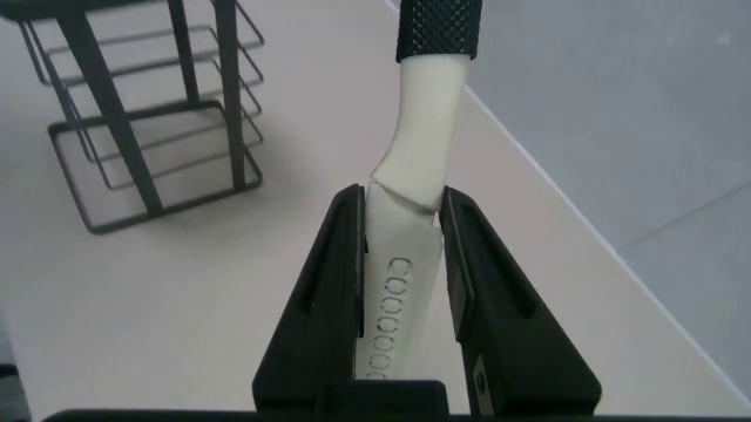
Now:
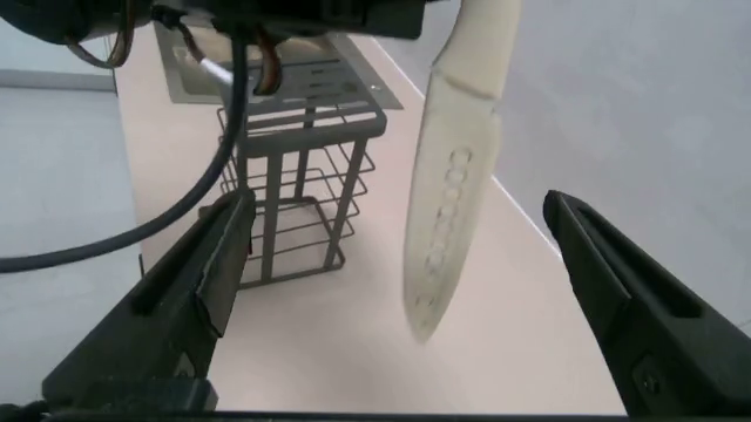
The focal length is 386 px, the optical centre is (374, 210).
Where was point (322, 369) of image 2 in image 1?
[239, 312]
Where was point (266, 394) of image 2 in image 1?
[167, 353]
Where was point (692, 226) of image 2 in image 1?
[674, 91]
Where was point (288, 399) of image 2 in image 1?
[196, 354]
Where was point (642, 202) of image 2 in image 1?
[617, 67]
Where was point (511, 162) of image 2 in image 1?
hidden
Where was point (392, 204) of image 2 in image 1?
[322, 101]
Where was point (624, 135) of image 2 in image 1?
out of view
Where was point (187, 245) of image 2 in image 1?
on the gripper
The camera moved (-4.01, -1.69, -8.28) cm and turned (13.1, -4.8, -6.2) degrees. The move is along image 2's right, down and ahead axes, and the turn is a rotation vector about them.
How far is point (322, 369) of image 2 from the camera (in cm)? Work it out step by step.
In image 1: (239, 312)
Lens distortion: small
Without the rotation = (239, 312) rotated by (-13.1, 4.8, 6.2) degrees = (249, 395)
Shift in x = 249 - 322 = -73 px
Pixels from centre = 249 - 374 = -125 px
Depth = (focal length · move right - pixels from centre · move ahead) / shift = (386 · (-4.01) - (-125) · (-8.28)) / (-73) = (-1547.86 - 1035) / (-73) = -2582.86 / (-73) = 35.4 cm
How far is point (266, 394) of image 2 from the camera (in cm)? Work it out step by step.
In image 1: (167, 353)
Lens distortion: small
Without the rotation = (167, 353) rotated by (-13.1, 4.8, 6.2) degrees = (167, 431)
Shift in x = 167 - 266 = -99 px
Pixels from centre = 167 - 374 = -207 px
Depth = (focal length · move right - pixels from centre · move ahead) / shift = (386 · (-4.01) - (-207) · (-8.28)) / (-99) = (-1547.86 - 1713.96) / (-99) = -3261.82 / (-99) = 32.9 cm
